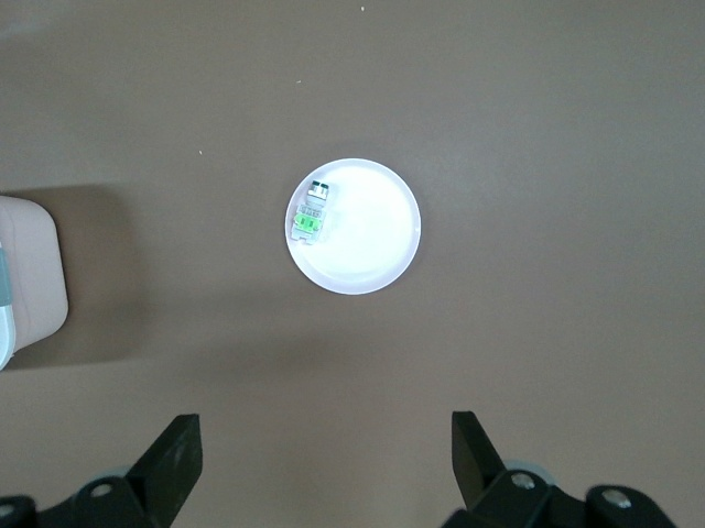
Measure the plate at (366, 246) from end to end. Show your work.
Actual span ≈ 18.5 cm
Edges: (352, 158), (352, 294)
Span in the image = 294 − 158 = 136 px
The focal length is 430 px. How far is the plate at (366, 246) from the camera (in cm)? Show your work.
Distance from the camera = focal length × actual span / span in the image = 430 × 18.5 / 136 = 58.5 cm
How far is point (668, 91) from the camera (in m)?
0.57
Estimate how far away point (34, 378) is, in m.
0.63
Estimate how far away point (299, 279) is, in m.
0.60
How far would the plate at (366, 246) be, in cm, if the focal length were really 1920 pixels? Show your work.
Distance from the camera = focal length × actual span / span in the image = 1920 × 18.5 / 136 = 261.2 cm
